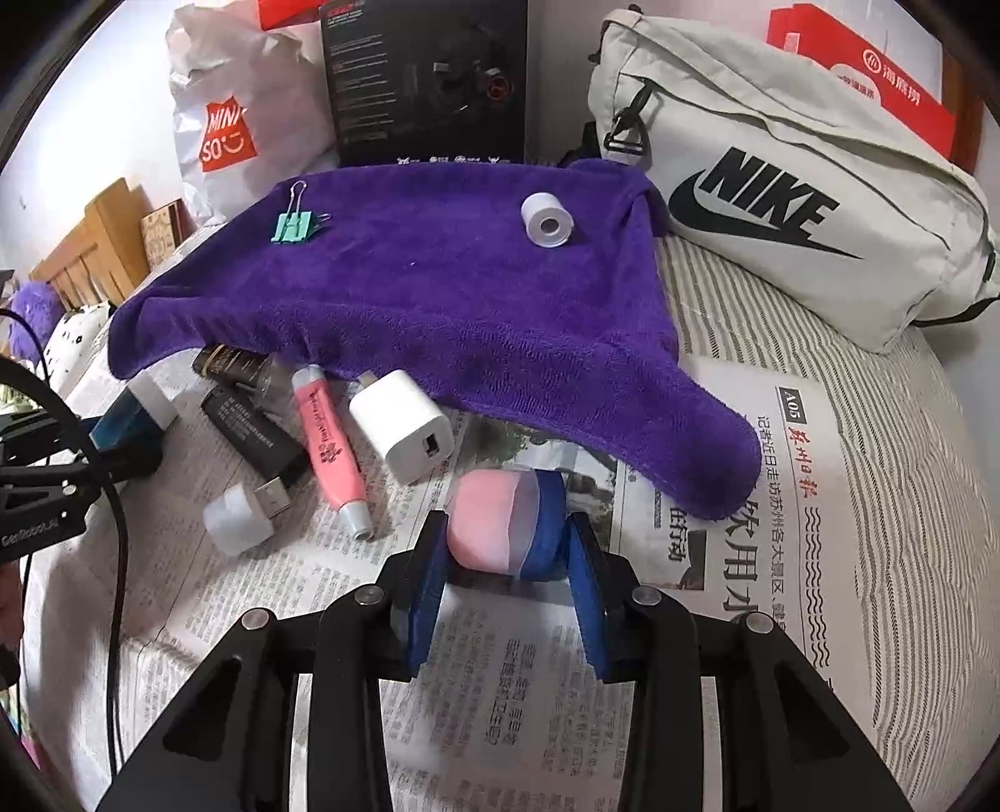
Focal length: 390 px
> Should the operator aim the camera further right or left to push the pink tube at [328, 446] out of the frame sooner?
right
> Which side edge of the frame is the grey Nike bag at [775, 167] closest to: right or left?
right
